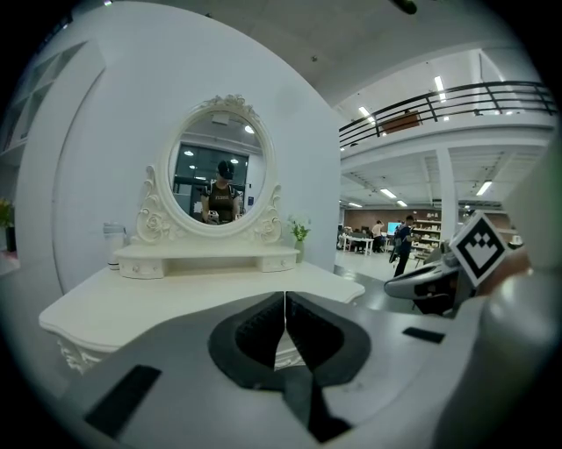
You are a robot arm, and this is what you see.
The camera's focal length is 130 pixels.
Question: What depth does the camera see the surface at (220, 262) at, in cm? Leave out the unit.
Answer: 54.2

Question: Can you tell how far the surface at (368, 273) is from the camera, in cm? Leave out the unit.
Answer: 280.6

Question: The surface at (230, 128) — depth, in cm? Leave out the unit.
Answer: 56.0

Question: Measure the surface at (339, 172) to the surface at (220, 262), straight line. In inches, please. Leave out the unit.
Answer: 43.1

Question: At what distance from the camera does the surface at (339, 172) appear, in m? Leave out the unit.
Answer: 1.033

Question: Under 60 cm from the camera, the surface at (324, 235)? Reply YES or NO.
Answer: NO

